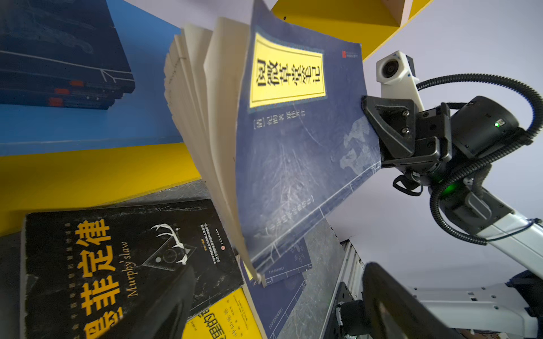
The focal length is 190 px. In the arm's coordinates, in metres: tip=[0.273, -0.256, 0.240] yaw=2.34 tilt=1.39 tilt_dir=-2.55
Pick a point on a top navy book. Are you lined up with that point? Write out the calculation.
Top navy book: at (59, 38)
Where the gripper would land if lowered straight down: below the picture
Error right in the picture ~ -0.152 m
Error up in the picture ~ 0.106 m
Picture right, in the arm's axes = (cos(yaw), sin(yaw)) = (cos(2.34), sin(2.34)) = (-0.696, 0.718)
Picture up, in the arm's axes = (-sin(yaw), cos(yaw)) = (-0.718, -0.696)
Move = error right * picture right + error up * picture up = -0.152 * (-0.696, 0.718) + 0.106 * (-0.718, -0.696) = (0.030, -0.183) m
Target = tip + move = (0.273, -0.256) + (0.030, -0.183) = (0.303, -0.439) m
Distance to move = sqrt(0.030**2 + (-0.183)**2) = 0.185 m
Lined up (within 0.02 m)? 0.185 >= 0.02, so no
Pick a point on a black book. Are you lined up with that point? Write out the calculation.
Black book: at (100, 258)
Where the gripper would land if lowered straight down: below the picture
Error right in the picture ~ -0.061 m
Error up in the picture ~ 0.056 m
Picture right, in the arm's axes = (cos(yaw), sin(yaw)) = (cos(2.34), sin(2.34)) = (-0.696, 0.718)
Picture up, in the arm's axes = (-sin(yaw), cos(yaw)) = (-0.718, -0.696)
Move = error right * picture right + error up * picture up = -0.061 * (-0.696, 0.718) + 0.056 * (-0.718, -0.696) = (0.002, -0.083) m
Target = tip + move = (0.273, -0.256) + (0.002, -0.083) = (0.275, -0.339) m
Distance to move = sqrt(0.002**2 + (-0.083)**2) = 0.083 m
Lined up (within 0.02 m)? 0.083 >= 0.02, so no
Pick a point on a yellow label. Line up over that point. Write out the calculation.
Yellow label: at (287, 75)
Where the gripper would land if lowered straight down: below the picture
Error right in the picture ~ -0.035 m
Error up in the picture ~ 0.093 m
Picture right, in the arm's axes = (cos(yaw), sin(yaw)) = (cos(2.34), sin(2.34)) = (-0.696, 0.718)
Picture up, in the arm's axes = (-sin(yaw), cos(yaw)) = (-0.718, -0.696)
Move = error right * picture right + error up * picture up = -0.035 * (-0.696, 0.718) + 0.093 * (-0.718, -0.696) = (-0.042, -0.090) m
Target = tip + move = (0.273, -0.256) + (-0.042, -0.090) = (0.231, -0.346) m
Distance to move = sqrt((-0.042)**2 + (-0.090)**2) = 0.099 m
Already lined up (within 0.02 m)? 0.099 >= 0.02, so no
